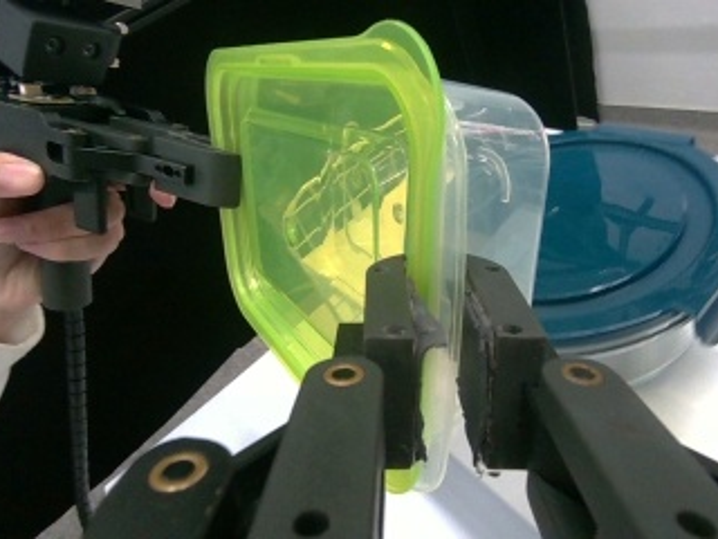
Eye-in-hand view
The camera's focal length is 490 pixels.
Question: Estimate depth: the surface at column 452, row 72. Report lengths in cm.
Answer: 139.6

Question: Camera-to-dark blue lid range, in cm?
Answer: 19.9

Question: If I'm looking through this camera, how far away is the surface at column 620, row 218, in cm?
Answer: 20.7

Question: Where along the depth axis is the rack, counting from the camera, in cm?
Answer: not in the image

